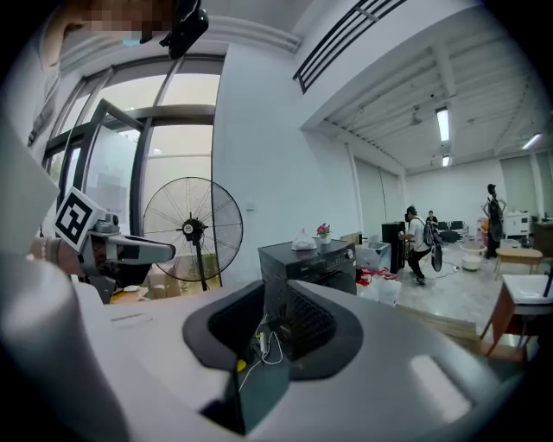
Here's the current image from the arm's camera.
Seen from the camera, point column 360, row 107 lies at a depth of 1.38 m.
Measured from the camera, the closer of point column 354, row 204 and point column 219, row 206 is point column 219, row 206.
When point column 250, row 224 and point column 188, row 247 are compared by camera distance, the farther is point column 250, row 224.
